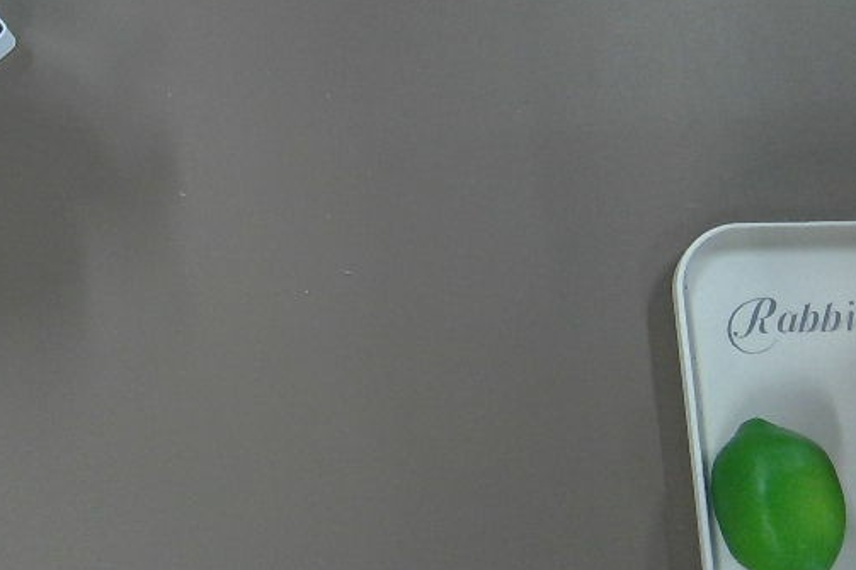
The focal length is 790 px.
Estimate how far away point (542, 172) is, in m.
0.397
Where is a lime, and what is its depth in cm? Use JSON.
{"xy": [775, 489], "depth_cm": 33.1}
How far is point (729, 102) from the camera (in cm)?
40.7
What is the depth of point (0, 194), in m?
0.383
